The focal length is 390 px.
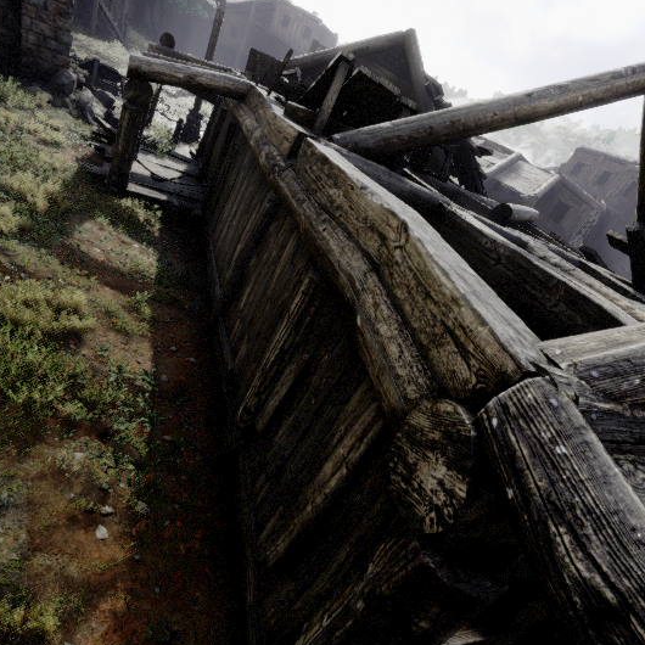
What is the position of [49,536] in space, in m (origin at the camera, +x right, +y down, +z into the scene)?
(-2.26, 1.77, 3.10)

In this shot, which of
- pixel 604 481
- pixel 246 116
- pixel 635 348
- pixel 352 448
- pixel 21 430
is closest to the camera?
pixel 604 481

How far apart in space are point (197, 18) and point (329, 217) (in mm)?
60246

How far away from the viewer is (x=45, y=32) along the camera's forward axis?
39.2ft

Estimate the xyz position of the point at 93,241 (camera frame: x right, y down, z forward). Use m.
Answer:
(-4.17, -1.45, 7.04)

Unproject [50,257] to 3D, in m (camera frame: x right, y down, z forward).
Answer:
(-4.09, -0.97, 5.80)

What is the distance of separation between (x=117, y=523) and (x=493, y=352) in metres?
3.56

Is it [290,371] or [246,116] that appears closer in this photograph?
[290,371]

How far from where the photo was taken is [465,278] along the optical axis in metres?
2.37

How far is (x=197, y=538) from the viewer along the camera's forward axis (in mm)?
3727

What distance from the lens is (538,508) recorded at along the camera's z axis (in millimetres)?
1390

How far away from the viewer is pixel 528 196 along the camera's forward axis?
65.2ft

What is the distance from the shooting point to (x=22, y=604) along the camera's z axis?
273 cm

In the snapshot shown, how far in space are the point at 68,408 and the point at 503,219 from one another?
9.58 m

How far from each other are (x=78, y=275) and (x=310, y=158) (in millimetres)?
4059

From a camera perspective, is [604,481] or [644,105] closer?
[604,481]

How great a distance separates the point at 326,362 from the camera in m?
3.16

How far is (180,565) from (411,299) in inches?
122

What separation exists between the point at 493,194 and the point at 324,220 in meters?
20.1

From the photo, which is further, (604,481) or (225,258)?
(225,258)

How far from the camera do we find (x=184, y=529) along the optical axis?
12.2ft

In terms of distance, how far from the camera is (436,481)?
177cm

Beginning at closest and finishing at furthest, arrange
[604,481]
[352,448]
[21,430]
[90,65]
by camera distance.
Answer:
[604,481]
[352,448]
[21,430]
[90,65]
